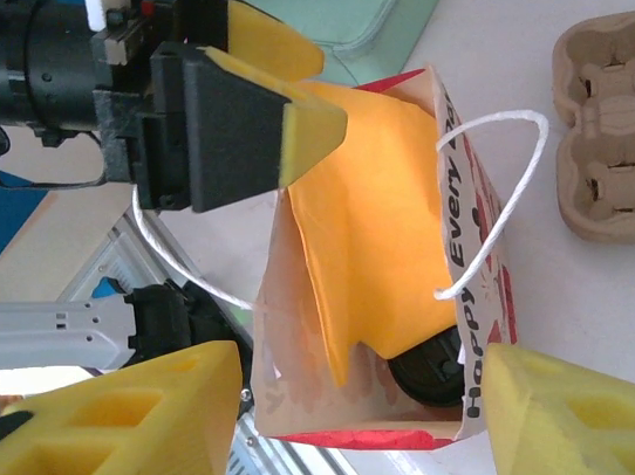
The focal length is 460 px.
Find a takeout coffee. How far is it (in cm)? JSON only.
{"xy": [434, 373], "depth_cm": 35.1}
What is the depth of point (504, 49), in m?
0.56
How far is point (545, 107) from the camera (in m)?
0.51
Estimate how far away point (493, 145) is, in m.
0.52
